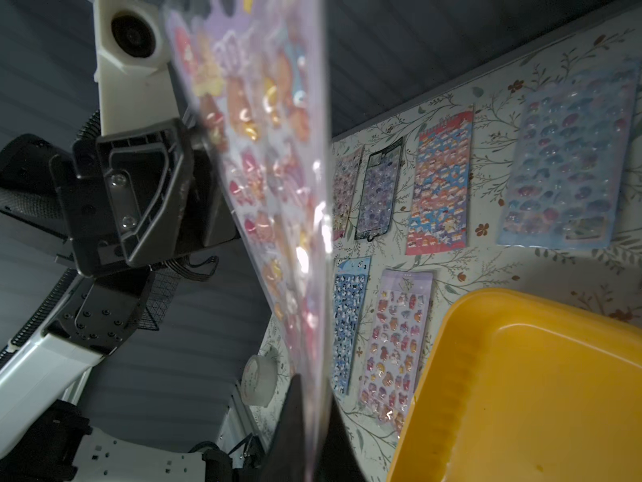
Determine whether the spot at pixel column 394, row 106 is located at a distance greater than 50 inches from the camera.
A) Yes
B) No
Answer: B
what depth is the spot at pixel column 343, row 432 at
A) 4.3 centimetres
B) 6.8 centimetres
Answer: B
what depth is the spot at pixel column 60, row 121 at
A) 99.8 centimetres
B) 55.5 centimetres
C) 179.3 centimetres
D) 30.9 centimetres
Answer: B
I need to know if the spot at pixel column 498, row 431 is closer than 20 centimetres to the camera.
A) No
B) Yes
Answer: A
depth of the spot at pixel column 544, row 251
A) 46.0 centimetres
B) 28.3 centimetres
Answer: B
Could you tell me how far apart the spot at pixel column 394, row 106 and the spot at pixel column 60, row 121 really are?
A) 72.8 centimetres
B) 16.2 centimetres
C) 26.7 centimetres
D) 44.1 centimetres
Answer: A
